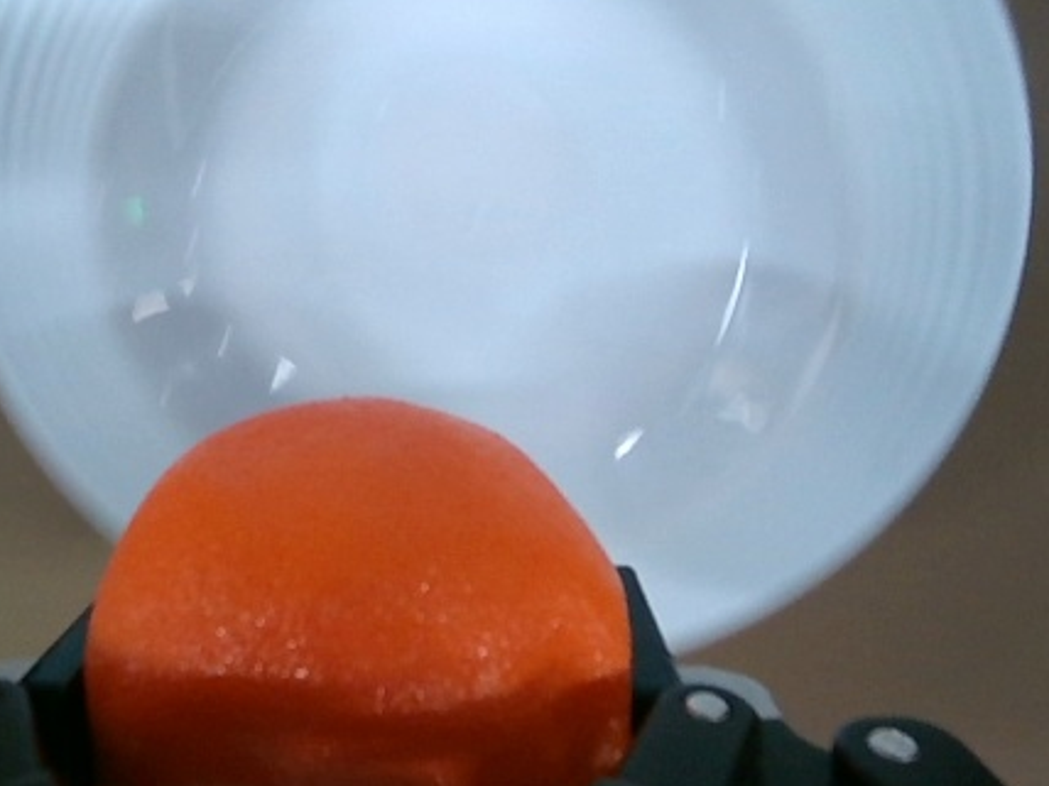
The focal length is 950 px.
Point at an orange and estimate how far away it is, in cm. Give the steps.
Pixel: (363, 647)
Edge pixels: (91, 626), (626, 626)
Apparent span = 626 - 91 = 535 px
True span ≈ 6.7 cm
Depth = focal length × true span / apparent span = 950 × 6.7 / 535 = 11.9 cm
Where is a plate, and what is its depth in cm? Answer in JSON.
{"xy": [515, 57], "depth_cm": 19.7}
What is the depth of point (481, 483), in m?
0.125
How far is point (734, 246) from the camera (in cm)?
20.8
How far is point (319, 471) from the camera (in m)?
0.123
